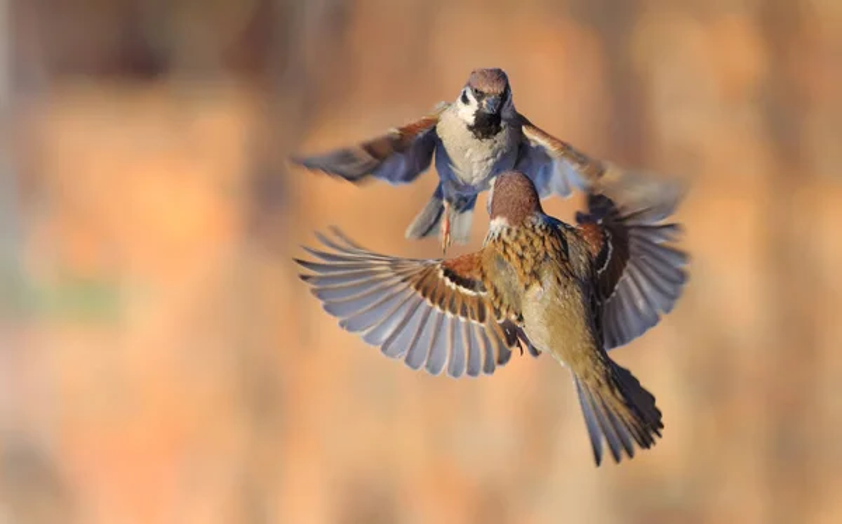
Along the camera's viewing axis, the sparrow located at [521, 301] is 68.6cm out.
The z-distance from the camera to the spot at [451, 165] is 70.8cm.
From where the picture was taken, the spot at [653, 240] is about 73.9cm away.
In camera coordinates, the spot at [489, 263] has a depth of 68.2cm.
